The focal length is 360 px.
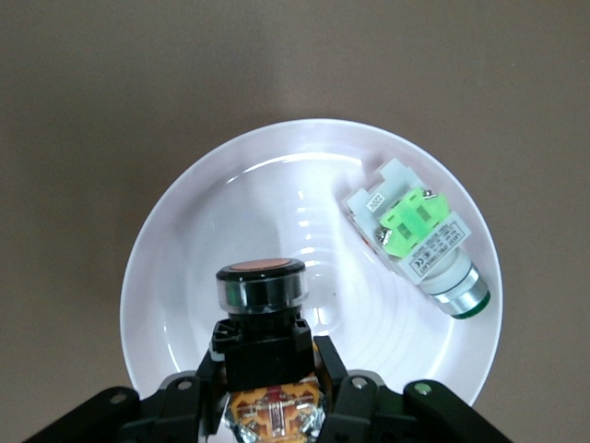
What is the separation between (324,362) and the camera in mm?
132

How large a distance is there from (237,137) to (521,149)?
156mm

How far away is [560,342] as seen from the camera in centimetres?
20.9

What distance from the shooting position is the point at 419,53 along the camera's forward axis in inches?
7.31

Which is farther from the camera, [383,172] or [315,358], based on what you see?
[383,172]

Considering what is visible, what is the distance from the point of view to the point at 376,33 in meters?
0.182

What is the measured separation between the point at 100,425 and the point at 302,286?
76mm

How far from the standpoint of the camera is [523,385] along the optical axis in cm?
20.8

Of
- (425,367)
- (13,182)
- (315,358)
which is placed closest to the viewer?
(315,358)

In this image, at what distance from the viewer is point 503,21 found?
19.0 centimetres

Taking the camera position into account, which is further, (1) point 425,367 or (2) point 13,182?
(1) point 425,367

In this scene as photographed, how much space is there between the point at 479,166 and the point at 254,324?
0.149 m

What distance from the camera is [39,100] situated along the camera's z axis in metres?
0.164

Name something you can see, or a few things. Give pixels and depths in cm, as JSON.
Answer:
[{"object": "orange switch", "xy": [260, 310], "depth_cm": 12.7}, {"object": "pink plate", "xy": [176, 276], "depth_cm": 17.4}]

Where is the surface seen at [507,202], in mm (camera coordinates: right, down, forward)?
(118, -11, 198)

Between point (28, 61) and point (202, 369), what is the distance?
15.9cm

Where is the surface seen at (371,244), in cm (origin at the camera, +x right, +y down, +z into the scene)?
(3.7, 1.0, 17.4)

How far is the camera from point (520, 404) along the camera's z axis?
0.209 metres
